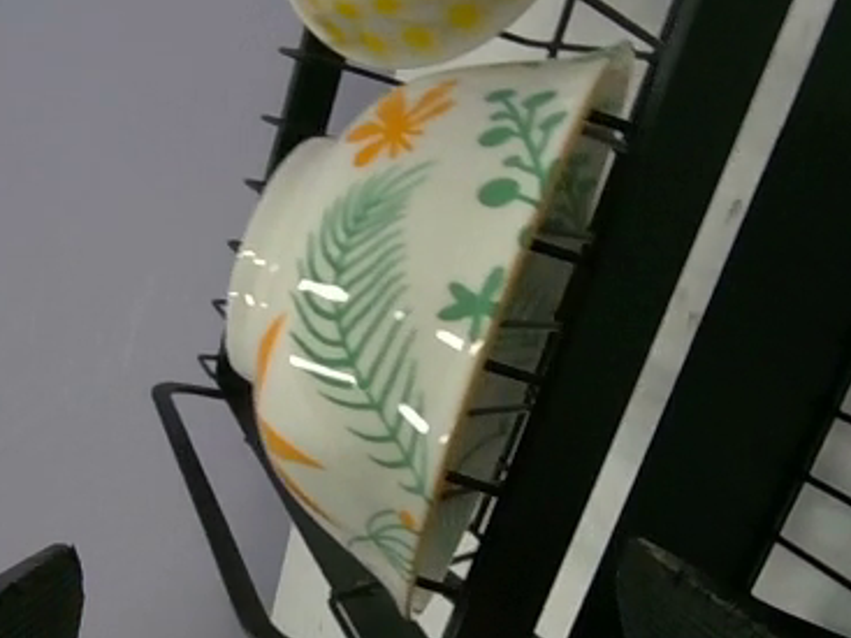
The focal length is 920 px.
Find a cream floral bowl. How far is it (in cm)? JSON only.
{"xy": [390, 277], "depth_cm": 14.8}
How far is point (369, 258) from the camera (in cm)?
15.1
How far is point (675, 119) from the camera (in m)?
0.149
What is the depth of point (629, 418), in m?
0.323
